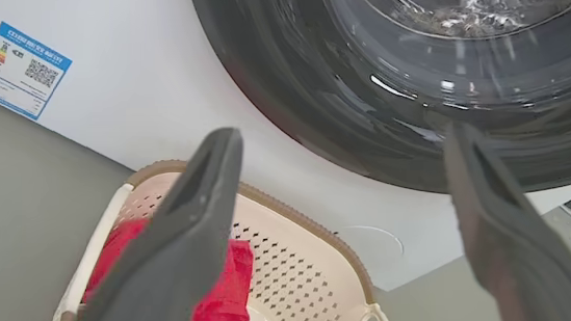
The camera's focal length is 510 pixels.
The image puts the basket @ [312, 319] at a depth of 62.5 cm.
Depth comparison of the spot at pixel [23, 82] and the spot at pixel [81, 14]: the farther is the spot at pixel [23, 82].
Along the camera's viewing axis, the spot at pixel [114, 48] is 52.5 cm out.
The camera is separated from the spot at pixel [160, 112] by 57.5 cm.
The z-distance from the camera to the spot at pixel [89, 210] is 60.9 cm.
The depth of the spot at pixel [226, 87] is 53.3 cm.
